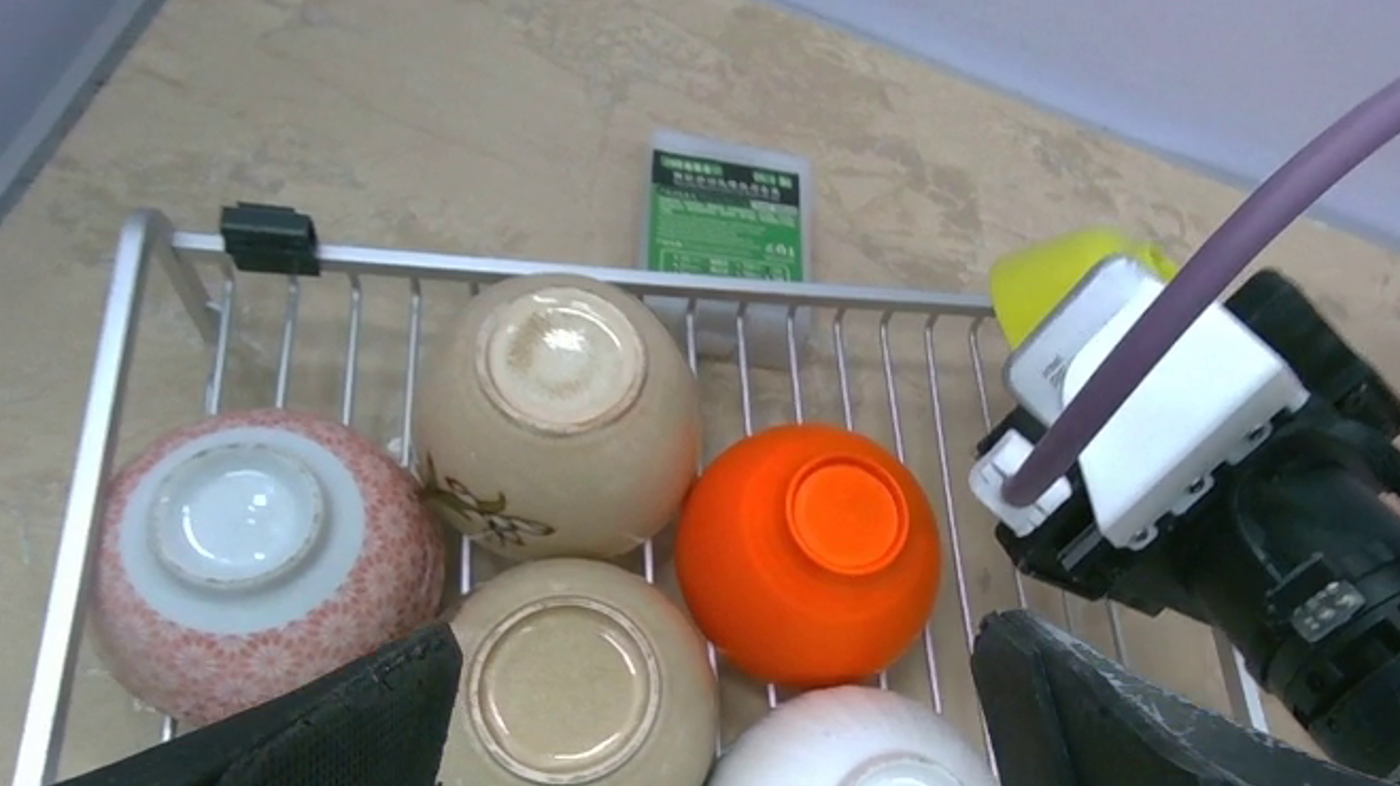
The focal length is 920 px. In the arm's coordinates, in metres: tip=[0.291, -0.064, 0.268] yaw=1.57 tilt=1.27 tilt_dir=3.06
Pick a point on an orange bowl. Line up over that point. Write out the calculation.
Orange bowl: pixel (808, 559)
Going straight down, the gripper lands at: (627, 755)
Gap right in the picture ≈ 0.060 m
Gap up in the picture ≈ 0.070 m
Picture right, in the arm's axes = (cos(yaw), sin(yaw)) = (cos(1.57), sin(1.57)) = (0.001, 1.000)
Picture up, in the arm's axes = (-sin(yaw), cos(yaw)) = (-1.000, 0.001)
Move = gap right × picture right + gap up × picture up = 0.060 × (0.001, 1.000) + 0.070 × (-1.000, 0.001) = (-0.070, 0.060) m
New position = tip + move = (0.291, -0.064) + (-0.070, 0.060) = (0.221, -0.004) m
Length of the move = √((-0.070)² + 0.060²) = 0.092 m
Lined up before the move (within 0.02 m)? 0.092 ≥ 0.02, so no
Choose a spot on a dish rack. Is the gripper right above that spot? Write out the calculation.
Dish rack: pixel (313, 336)
Going straight down, the gripper lands at: (627, 755)
Gap right in the picture ≈ -0.143 m
Gap up in the picture ≈ 0.189 m
Picture right, in the arm's axes = (cos(yaw), sin(yaw)) = (cos(1.57), sin(1.57)) = (0.001, 1.000)
Picture up, in the arm's axes = (-sin(yaw), cos(yaw)) = (-1.000, 0.001)
Move = gap right × picture right + gap up × picture up = -0.143 × (0.001, 1.000) + 0.189 × (-1.000, 0.001) = (-0.189, -0.143) m
New position = tip + move = (0.291, -0.064) + (-0.189, -0.143) = (0.102, -0.207) m
Length of the move = √((-0.189)² + (-0.143)²) = 0.237 m
Lined up (within 0.02 m)? 0.237 ≥ 0.02, so no
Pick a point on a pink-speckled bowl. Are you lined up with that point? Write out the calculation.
Pink-speckled bowl: pixel (268, 542)
Going straight down, the gripper lands at: (627, 755)
Gap right in the picture ≈ -0.113 m
Gap up in the picture ≈ 0.058 m
Picture right, in the arm's axes = (cos(yaw), sin(yaw)) = (cos(1.57), sin(1.57)) = (0.001, 1.000)
Picture up, in the arm's axes = (-sin(yaw), cos(yaw)) = (-1.000, 0.001)
Move = gap right × picture right + gap up × picture up = -0.113 × (0.001, 1.000) + 0.058 × (-1.000, 0.001) = (-0.058, -0.113) m
New position = tip + move = (0.291, -0.064) + (-0.058, -0.113) = (0.233, -0.177) m
Length of the move = √((-0.058)² + (-0.113)²) = 0.127 m
Lined up (within 0.02 m)? 0.127 ≥ 0.02, so no
